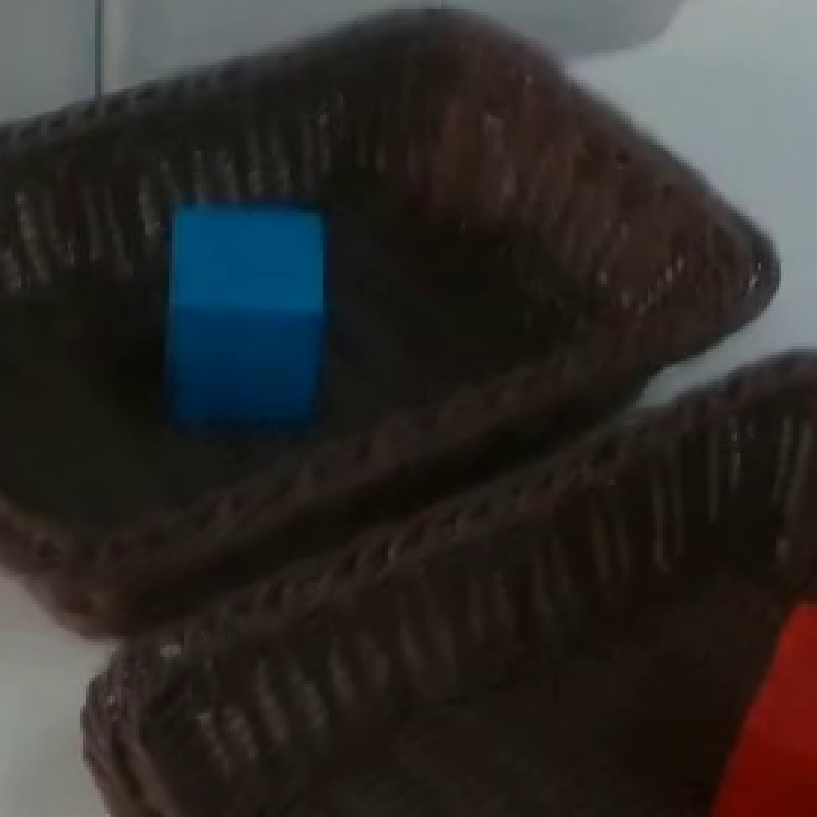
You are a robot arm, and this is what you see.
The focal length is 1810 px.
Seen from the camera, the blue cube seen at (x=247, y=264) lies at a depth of 0.576 meters.
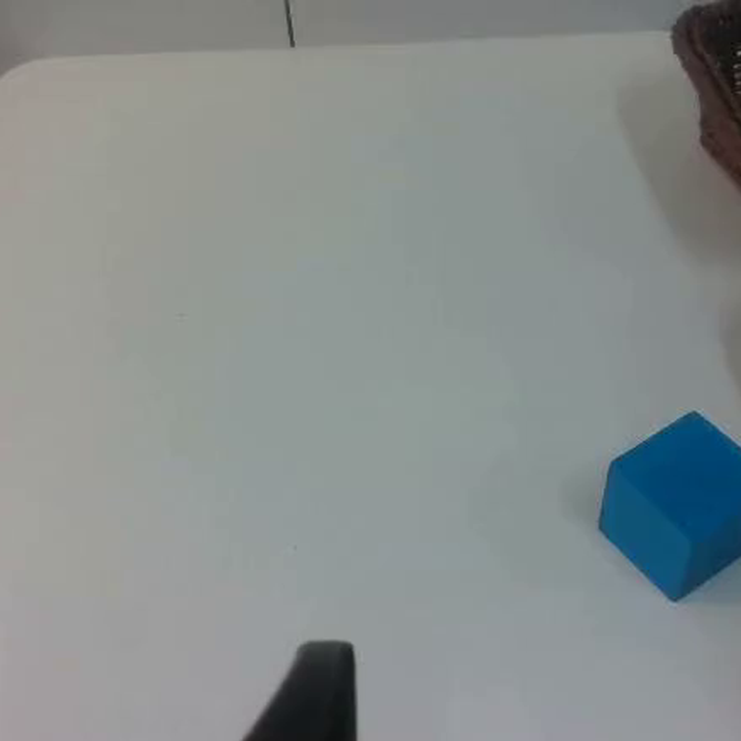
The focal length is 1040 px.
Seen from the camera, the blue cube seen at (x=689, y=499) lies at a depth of 0.420 meters.
